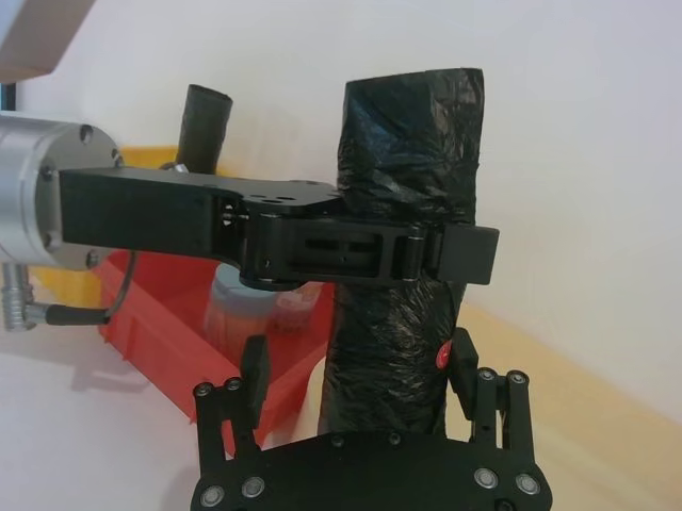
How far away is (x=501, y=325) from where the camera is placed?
0.401m

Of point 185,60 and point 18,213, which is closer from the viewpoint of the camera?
point 18,213

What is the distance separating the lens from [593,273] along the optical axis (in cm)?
37.0

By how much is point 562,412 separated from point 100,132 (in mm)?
423

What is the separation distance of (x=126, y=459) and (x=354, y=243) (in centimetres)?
23.1

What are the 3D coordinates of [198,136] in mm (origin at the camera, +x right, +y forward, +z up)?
(-146, 422, 120)

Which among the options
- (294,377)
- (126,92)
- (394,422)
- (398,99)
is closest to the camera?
(398,99)

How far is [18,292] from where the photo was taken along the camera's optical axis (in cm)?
16.4

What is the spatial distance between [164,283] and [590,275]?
37.7 cm

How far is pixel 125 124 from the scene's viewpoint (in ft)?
2.089

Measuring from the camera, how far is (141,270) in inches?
13.20

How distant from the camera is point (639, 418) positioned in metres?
0.361

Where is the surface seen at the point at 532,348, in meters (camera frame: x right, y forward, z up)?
(0.177, 0.390, -0.087)

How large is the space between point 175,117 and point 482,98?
55.3cm

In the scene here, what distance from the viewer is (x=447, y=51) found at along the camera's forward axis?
384 mm

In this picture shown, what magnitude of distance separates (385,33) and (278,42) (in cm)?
13.2

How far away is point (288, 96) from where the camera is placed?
479mm

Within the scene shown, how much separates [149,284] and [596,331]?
398mm

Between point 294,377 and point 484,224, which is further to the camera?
point 484,224

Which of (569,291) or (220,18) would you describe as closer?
(569,291)

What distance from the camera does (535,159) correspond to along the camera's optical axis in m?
0.371

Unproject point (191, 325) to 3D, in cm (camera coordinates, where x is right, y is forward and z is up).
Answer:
(-13.1, 36.1, -6.0)

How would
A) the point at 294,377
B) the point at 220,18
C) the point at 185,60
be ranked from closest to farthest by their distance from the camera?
the point at 294,377 < the point at 220,18 < the point at 185,60
